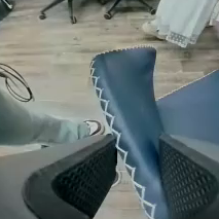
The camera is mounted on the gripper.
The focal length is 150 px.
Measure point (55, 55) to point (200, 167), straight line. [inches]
Best guess: 52.3 inches.

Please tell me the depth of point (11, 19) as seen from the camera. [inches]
58.3 inches from the camera.

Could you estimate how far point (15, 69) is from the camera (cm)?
Approximately 123.9 centimeters.

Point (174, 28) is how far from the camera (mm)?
I'd estimate 837 millimeters.

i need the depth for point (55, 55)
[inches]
47.9 inches from the camera.

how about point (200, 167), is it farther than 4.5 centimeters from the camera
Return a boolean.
True

